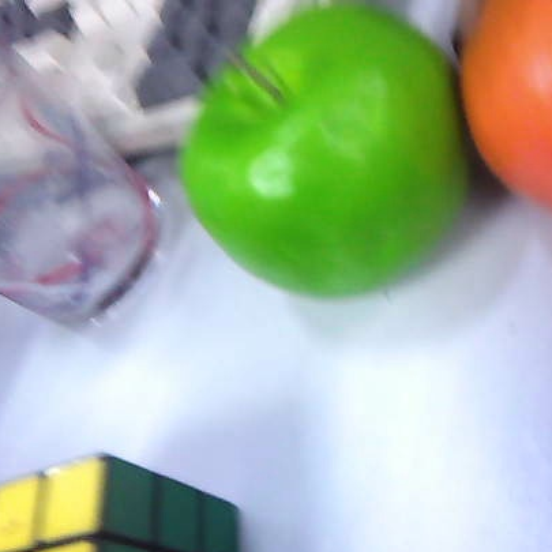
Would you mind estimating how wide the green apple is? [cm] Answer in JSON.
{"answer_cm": 7.4}
